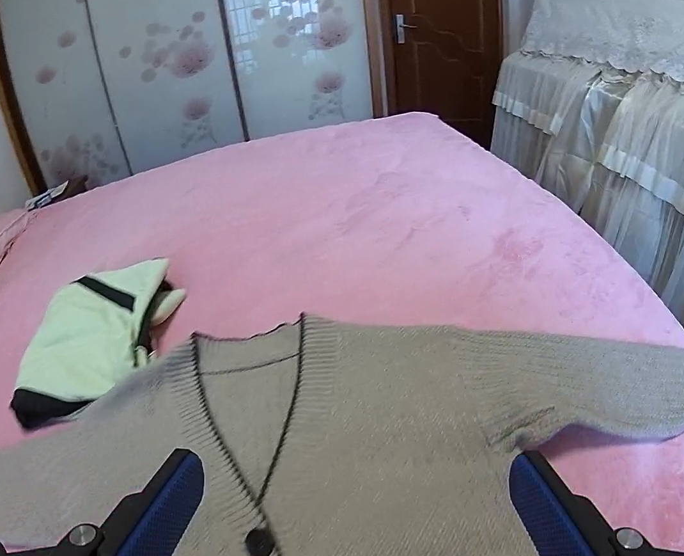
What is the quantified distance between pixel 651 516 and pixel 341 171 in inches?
38.18

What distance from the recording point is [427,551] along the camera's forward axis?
26.9 cm

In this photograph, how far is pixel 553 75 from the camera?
1265 millimetres

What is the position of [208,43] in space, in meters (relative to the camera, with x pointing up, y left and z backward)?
(1.228, 0.674, -1.682)

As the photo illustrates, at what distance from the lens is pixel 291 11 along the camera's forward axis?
1.655m

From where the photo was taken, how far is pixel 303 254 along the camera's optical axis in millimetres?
689

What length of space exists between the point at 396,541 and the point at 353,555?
4.0 cm

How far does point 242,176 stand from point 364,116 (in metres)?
1.196

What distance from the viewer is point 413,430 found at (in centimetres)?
37.3

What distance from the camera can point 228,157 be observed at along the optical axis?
1.288 meters

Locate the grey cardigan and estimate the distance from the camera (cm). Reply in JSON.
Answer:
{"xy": [385, 487], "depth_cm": 32.6}

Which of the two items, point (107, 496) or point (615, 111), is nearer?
point (107, 496)

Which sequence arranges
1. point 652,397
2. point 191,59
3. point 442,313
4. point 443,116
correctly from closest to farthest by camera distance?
point 652,397 < point 442,313 < point 191,59 < point 443,116

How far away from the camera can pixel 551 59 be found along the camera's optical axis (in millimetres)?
1291

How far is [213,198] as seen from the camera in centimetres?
99.0

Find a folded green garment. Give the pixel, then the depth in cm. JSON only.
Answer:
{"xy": [85, 353], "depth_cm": 49.8}

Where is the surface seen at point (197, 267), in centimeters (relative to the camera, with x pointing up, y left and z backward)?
(2.6, 27.2, -71.0)

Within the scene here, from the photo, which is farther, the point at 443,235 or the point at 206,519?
the point at 443,235

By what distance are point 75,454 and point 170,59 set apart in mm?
1969

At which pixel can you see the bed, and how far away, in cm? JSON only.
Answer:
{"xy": [417, 219], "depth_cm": 74.6}
